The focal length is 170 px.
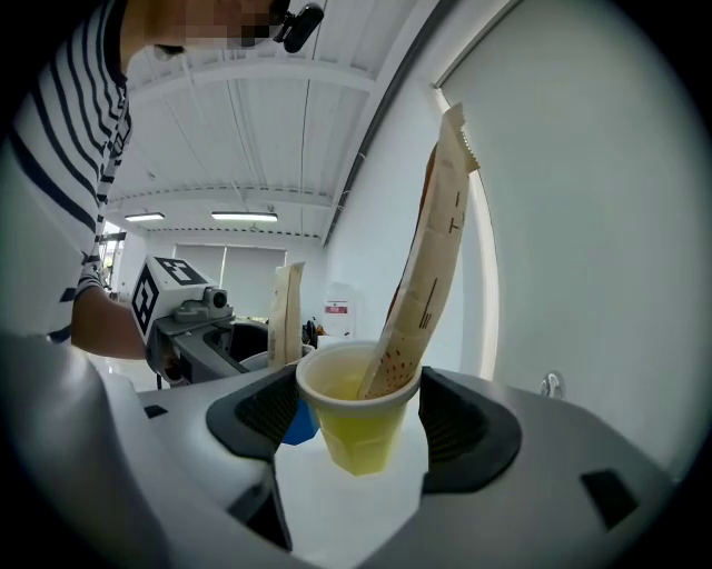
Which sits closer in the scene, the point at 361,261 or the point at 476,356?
the point at 476,356

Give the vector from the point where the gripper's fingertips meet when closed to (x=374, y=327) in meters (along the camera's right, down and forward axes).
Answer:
(0.114, 0.234, 0.941)

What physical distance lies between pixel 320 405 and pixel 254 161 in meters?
2.538

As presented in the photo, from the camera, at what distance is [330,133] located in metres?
1.378

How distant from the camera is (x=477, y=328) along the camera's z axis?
46.3 centimetres

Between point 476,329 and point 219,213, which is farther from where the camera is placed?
point 219,213

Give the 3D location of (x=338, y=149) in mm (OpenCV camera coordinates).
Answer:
(-211, -1493, 1586)

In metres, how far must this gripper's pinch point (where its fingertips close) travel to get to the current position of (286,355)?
0.073

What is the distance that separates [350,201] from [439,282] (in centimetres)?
218.9

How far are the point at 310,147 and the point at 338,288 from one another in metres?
1.610

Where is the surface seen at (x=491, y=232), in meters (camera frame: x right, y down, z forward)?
(0.484, -0.181, 0.502)

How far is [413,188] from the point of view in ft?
2.451

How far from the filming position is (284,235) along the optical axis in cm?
380.3

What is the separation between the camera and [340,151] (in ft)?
5.327

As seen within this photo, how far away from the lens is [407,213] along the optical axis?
78.8 centimetres

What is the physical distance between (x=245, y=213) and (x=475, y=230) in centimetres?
288.2

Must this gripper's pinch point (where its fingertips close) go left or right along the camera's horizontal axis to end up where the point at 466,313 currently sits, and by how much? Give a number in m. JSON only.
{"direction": "right", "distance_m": 0.335}

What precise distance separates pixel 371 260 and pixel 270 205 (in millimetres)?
2401

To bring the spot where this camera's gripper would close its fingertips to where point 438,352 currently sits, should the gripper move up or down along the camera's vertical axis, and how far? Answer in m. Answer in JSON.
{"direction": "down", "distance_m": 0.190}

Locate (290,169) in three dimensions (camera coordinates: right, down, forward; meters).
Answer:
(-0.860, -1.460, 1.842)

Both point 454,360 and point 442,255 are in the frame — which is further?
point 454,360

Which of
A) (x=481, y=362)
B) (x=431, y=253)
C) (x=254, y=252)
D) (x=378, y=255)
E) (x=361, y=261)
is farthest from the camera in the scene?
(x=254, y=252)

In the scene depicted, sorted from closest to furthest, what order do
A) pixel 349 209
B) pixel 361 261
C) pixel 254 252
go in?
pixel 361 261 < pixel 349 209 < pixel 254 252

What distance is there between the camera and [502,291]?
0.456 m

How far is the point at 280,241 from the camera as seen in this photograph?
3.772 metres

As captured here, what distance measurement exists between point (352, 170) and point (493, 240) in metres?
1.975

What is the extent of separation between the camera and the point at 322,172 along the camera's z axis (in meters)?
1.954
